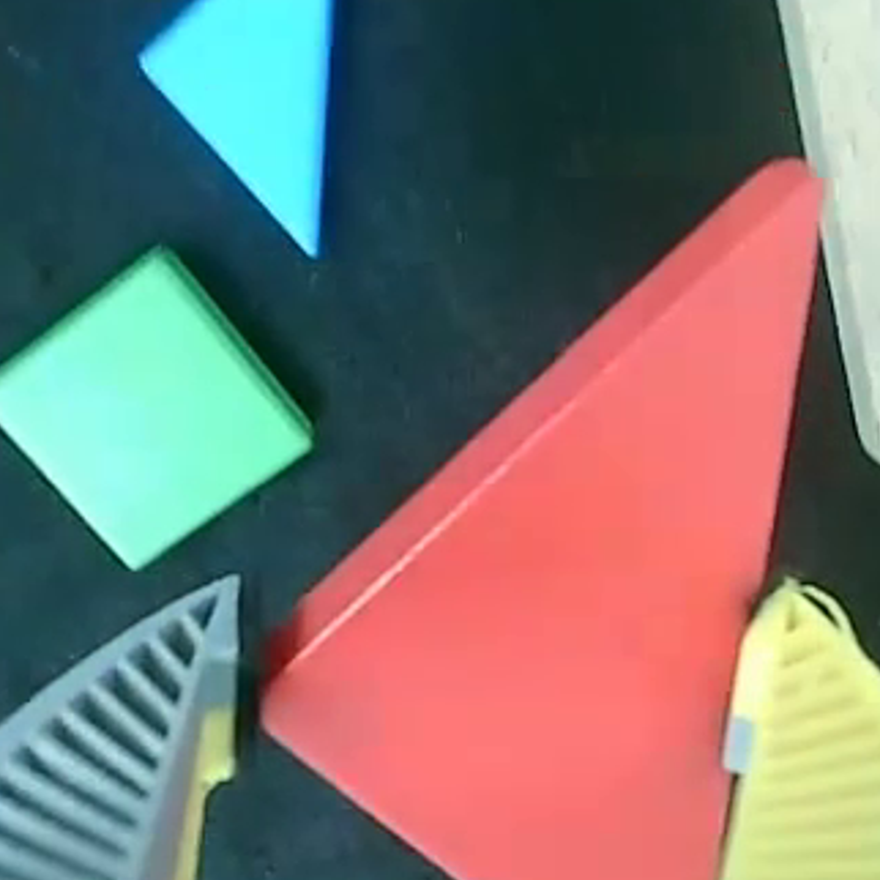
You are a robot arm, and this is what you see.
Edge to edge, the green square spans 36 millimeters.
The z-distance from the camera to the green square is 178 millimeters.
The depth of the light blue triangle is 159 millimeters.
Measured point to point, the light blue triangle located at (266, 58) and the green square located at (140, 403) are 51 millimeters apart.
